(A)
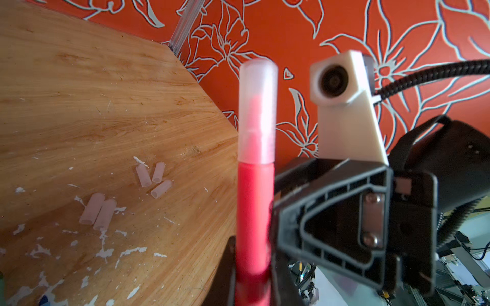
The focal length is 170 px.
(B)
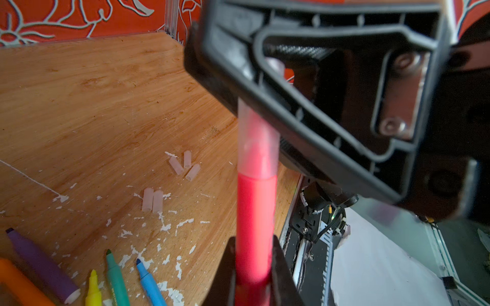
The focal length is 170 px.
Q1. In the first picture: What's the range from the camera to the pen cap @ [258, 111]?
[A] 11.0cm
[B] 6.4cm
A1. B

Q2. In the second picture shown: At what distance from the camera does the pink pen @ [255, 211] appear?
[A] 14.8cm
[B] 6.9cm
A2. B

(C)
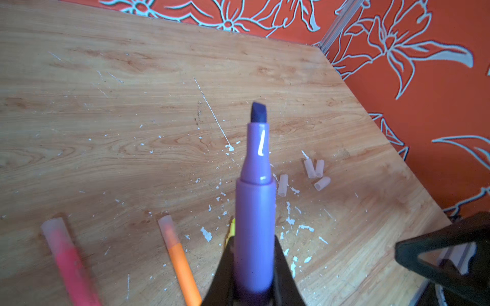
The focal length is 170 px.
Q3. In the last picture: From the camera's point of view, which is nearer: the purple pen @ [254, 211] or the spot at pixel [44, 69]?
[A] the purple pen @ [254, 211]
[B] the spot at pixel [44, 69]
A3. A

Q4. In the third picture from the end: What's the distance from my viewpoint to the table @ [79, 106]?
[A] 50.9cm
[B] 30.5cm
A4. B

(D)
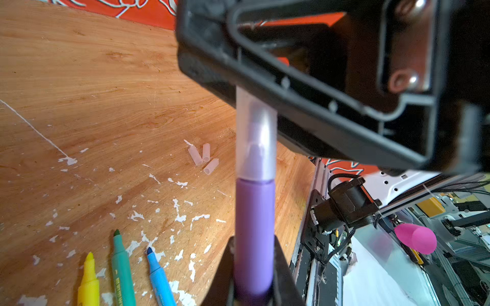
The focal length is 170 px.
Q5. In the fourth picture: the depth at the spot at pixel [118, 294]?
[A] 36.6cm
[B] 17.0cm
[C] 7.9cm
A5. B

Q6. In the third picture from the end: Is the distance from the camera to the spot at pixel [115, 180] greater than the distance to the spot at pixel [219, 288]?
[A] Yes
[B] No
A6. A

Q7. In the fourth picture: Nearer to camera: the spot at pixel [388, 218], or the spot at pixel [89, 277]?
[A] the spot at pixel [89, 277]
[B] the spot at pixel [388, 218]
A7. A

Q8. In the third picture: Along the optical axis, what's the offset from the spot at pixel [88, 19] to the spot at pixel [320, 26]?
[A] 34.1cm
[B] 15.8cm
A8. A

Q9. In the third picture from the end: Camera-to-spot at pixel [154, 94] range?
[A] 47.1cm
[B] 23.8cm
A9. A

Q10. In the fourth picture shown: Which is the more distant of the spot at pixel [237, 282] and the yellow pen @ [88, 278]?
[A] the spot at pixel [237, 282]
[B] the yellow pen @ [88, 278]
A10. B

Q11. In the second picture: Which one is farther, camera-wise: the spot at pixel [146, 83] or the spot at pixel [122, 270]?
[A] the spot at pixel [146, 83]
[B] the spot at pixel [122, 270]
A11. A

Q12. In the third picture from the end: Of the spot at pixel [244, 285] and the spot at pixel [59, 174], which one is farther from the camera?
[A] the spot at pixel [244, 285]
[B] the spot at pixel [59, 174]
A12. B

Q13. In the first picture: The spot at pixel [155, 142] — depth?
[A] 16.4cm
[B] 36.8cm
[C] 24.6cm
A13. B

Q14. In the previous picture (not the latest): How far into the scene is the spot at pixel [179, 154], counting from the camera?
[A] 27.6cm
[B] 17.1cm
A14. A

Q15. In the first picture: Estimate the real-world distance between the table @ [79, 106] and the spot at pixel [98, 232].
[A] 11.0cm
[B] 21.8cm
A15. B

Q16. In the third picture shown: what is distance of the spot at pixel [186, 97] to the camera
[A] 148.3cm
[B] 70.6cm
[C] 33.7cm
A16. C

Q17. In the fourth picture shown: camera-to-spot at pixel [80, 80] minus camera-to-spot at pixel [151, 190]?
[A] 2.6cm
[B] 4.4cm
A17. B

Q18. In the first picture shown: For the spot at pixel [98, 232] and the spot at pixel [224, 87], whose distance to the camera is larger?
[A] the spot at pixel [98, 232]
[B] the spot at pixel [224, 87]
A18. B

